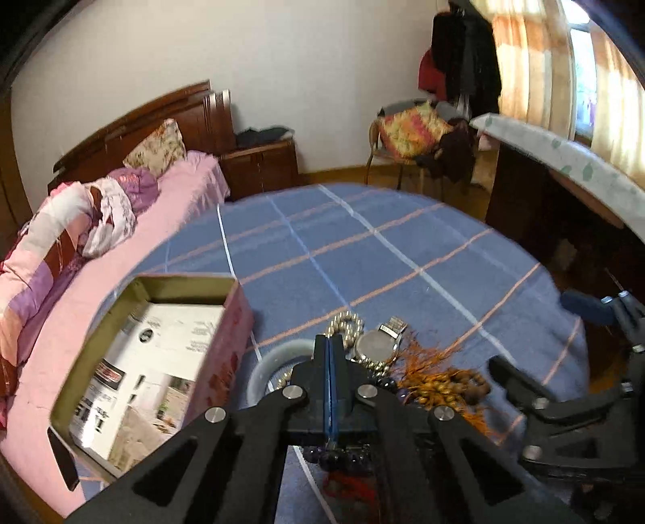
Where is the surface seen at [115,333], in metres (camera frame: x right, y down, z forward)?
(-0.223, 0.058, 0.188)

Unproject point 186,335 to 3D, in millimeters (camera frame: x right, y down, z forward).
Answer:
(-134, 56, 210)

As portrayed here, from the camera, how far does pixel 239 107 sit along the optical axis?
1529 millimetres

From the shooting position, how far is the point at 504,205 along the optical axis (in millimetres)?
964

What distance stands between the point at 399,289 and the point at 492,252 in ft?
0.471

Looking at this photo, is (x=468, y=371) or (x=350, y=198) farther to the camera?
(x=350, y=198)

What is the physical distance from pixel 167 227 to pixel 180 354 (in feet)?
2.435

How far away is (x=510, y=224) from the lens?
963 mm

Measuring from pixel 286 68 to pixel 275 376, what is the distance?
2.125 meters

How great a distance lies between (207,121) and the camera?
4.457 ft

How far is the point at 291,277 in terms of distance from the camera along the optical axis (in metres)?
0.267

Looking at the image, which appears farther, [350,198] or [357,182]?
[357,182]

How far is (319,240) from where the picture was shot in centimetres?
31.0

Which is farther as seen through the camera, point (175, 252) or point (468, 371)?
point (175, 252)

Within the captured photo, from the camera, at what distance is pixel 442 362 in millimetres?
176

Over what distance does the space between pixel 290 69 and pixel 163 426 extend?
217.4 centimetres

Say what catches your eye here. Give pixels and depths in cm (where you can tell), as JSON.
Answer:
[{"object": "open pink tin box", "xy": [230, 343], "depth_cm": 17.7}, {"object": "bangle", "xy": [274, 355]}]

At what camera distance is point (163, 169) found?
1.234 meters
